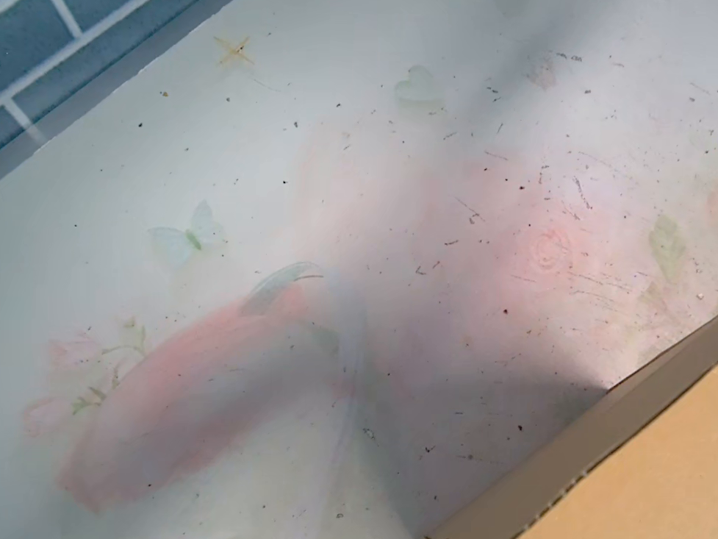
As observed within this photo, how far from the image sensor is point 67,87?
43.0cm

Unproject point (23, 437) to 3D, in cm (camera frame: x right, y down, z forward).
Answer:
(-17.8, 8.9, 31.1)

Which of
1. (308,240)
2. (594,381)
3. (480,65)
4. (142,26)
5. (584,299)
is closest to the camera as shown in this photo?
(594,381)

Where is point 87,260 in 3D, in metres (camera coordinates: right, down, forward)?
(-0.159, 0.000, 0.358)

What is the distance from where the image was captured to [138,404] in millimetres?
313

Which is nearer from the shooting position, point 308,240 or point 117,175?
point 308,240

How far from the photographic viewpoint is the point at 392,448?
0.938 feet

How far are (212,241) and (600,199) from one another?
0.270 metres

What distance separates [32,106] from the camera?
41.9 cm

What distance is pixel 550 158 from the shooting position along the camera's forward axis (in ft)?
1.212

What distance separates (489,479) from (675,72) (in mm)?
357

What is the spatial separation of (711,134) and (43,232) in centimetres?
47.8

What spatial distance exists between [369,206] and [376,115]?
0.238 ft

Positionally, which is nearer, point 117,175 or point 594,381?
point 594,381

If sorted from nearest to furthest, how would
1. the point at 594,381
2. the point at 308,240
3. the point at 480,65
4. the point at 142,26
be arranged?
the point at 594,381 < the point at 308,240 < the point at 480,65 < the point at 142,26

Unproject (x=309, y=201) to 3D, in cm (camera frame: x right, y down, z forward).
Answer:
(-3.0, -4.0, 36.6)

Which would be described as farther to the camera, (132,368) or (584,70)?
(584,70)

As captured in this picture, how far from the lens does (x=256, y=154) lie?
38.6cm

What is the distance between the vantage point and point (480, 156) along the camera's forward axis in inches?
14.71

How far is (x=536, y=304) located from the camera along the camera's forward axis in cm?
31.8

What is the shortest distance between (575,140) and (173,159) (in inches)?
11.21

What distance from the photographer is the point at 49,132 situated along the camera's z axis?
41.2 centimetres

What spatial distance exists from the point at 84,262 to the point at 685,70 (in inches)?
18.37
